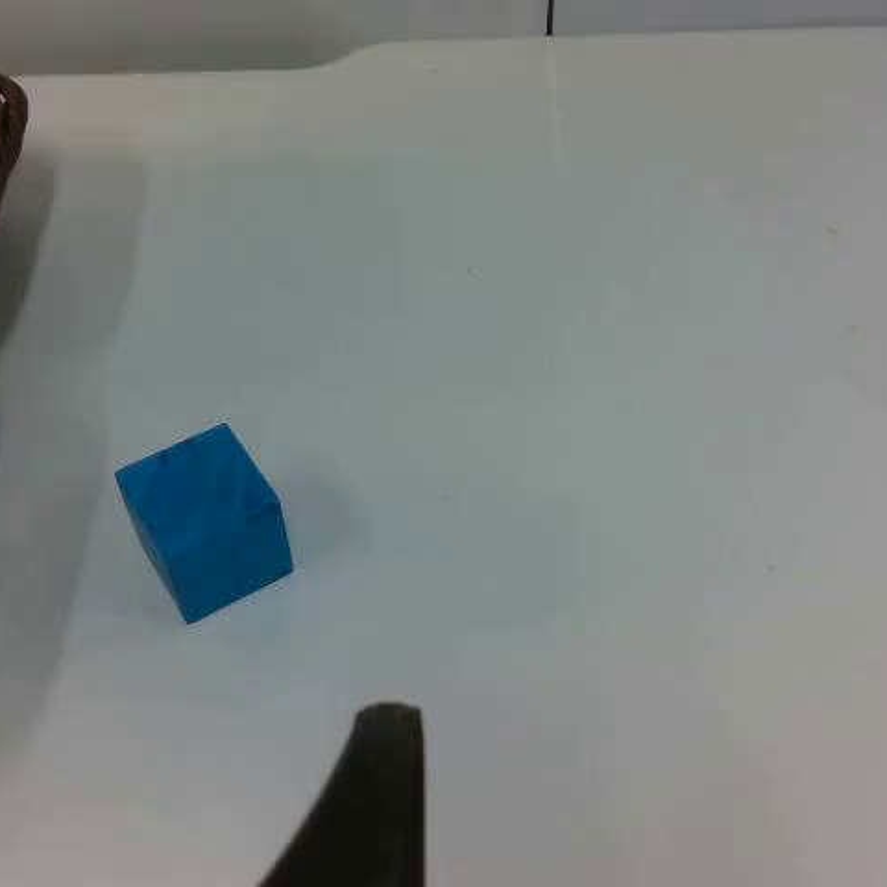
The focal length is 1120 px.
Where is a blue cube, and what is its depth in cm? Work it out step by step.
Pixel: (206, 509)
Edges: (171, 447), (247, 593)
Apparent size = √((247 − 171)² + (593 − 447)²) = 165 px
Physical size ≈ 6.6 cm
Depth = focal length × physical size ÷ apparent size = 1120 × 6.6 ÷ 165 = 44.8 cm
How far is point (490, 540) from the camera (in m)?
0.47
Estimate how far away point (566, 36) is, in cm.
72.1
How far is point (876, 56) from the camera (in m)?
0.69
